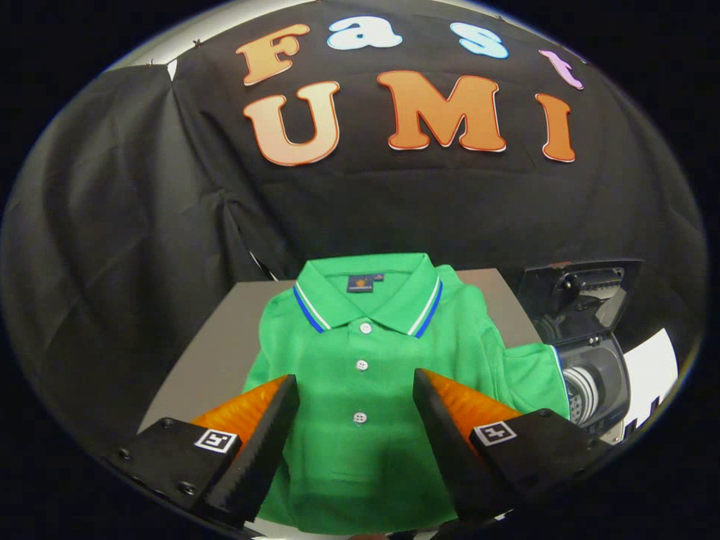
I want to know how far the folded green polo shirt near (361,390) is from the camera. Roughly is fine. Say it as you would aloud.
one hundred fifty-two millimetres
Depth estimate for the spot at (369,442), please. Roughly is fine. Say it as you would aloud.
one hundred seventeen millimetres
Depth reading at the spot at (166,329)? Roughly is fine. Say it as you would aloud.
six hundred forty-six millimetres
